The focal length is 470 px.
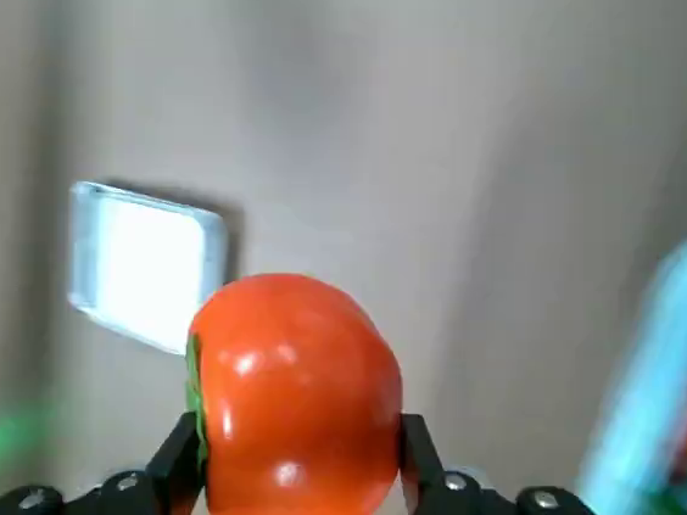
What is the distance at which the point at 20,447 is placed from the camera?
634mm

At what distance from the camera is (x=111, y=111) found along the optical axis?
486mm

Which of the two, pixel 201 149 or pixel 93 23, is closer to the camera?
pixel 201 149

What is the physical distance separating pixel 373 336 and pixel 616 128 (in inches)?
10.03

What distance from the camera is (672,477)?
0.291 meters

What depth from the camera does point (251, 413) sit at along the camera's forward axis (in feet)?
0.398

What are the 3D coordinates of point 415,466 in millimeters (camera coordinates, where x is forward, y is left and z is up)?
(113, -17, -51)

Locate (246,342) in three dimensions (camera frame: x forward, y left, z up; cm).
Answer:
(12.7, 2.6, -2.3)

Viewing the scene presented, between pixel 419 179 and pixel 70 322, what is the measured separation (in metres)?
0.455

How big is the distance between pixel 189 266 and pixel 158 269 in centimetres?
3.6

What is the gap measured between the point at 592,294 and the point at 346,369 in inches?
9.92

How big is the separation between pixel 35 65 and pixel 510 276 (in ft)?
1.832

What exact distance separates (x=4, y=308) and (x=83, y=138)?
0.916ft

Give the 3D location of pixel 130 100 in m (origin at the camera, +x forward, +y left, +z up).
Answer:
(0.473, 0.216, 0.159)

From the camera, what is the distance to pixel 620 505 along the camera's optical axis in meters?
0.190

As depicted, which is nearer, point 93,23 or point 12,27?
point 93,23

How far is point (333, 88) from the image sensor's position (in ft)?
1.248

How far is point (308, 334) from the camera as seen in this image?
0.129 meters

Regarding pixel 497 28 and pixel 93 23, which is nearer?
pixel 497 28

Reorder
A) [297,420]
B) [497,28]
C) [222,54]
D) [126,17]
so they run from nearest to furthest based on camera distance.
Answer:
[297,420], [497,28], [222,54], [126,17]

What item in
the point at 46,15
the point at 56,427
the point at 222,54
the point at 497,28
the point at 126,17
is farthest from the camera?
the point at 56,427

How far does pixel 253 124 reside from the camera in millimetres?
416

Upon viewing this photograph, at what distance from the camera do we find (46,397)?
59.5 centimetres
